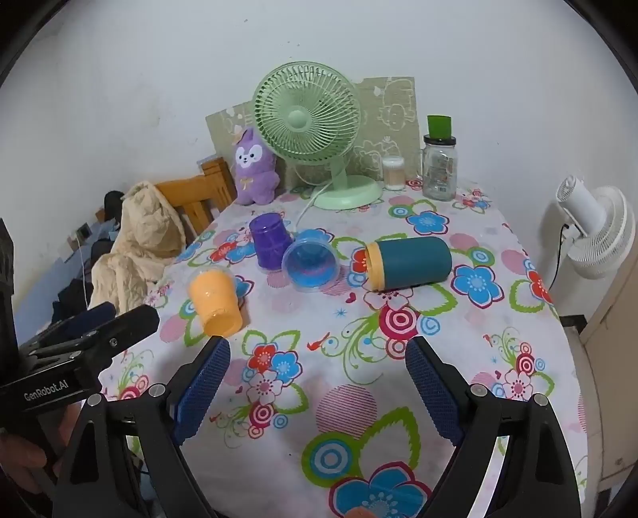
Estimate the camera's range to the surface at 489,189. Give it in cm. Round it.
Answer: Around 54 centimeters.
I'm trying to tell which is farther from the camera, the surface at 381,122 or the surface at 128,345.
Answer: The surface at 381,122.
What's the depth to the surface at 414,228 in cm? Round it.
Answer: Around 42 centimeters.
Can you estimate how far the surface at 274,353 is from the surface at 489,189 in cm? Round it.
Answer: Around 68 centimeters.
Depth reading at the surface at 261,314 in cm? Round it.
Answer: Around 33 centimeters.
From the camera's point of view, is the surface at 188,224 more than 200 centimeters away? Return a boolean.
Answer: False
